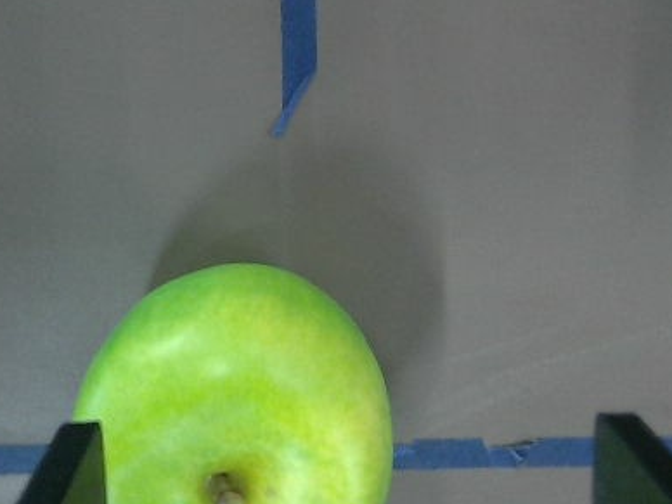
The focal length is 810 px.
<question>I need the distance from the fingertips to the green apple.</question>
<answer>~27 mm</answer>
